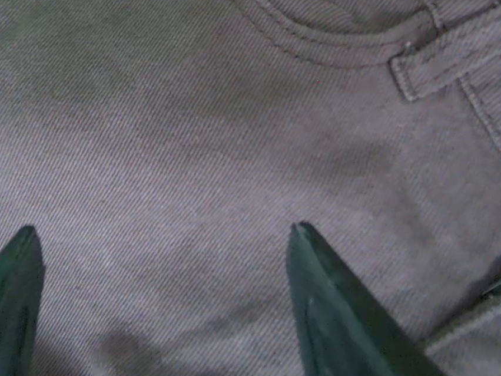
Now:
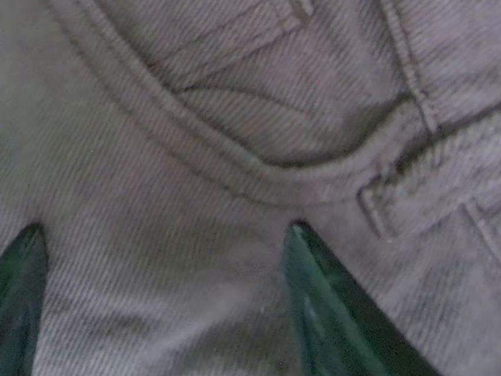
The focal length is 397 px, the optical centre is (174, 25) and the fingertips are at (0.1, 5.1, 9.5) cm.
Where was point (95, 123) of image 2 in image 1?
[209, 6]
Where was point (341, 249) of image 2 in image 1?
[375, 101]
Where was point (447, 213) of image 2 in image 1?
[449, 82]
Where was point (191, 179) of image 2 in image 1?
[271, 48]
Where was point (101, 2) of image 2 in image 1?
out of view
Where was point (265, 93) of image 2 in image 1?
out of view
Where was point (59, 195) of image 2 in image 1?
[181, 46]
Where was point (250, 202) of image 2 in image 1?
[312, 63]
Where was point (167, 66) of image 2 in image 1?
out of view
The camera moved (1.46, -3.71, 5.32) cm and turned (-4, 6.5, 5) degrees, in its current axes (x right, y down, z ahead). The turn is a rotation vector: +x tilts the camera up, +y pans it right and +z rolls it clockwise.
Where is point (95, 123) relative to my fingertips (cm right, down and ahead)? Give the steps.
Same point in image 1: (209, 6)
Lens distortion: small
Corrected for the turn = (209, 6) rotated by (4, -6.5, -5) degrees = (161, -23)
Shift in y = -23 − 123 = -146 px
Pixels from centre = -23 − 25 = -48 px
Depth = (focal length × move down − pixels from centre × move ahead) / shift = (397 × (-3.71) − (-48) × 5.32) / (-146) = (-1472.87 − (-255.36)) / (-146) = -1217.51 / (-146) = 8.3 cm
Right of the camera ≈ -1.7 cm
Down from the camera ≈ 1.9 cm
From the fingertips = (right, down, depth) − fingertips = (-1.7, 1.9, 8.3) − (0.1, 5.1, 9.5) = (-1.8, -3.2, -1.2) cm
Between the fingers? no
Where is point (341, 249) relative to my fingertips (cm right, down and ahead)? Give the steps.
Same point in image 1: (375, 101)
Lens distortion: small
Corrected for the turn = (375, 101) rotated by (4, -6.5, -5) degrees = (324, 55)
Shift in y = 55 − 249 = -194 px
Pixels from centre = 55 − 25 = 30 px
Depth = (focal length × move down − pixels from centre × move ahead) / shift = (397 × (-3.71) − 30 × 5.32) / (-194) = (-1472.87 − 159.6) / (-194) = -1632.47 / (-194) = 8.4 cm
Right of the camera ≈ 3.6 cm
Down from the camera ≈ 4.4 cm
From the fingertips = (right, down, depth) − fingertips = (3.6, 4.4, 8.4) − (0.1, 5.1, 9.5) = (3.5, -0.7, -1.1) cm
Between the fingers? maybe
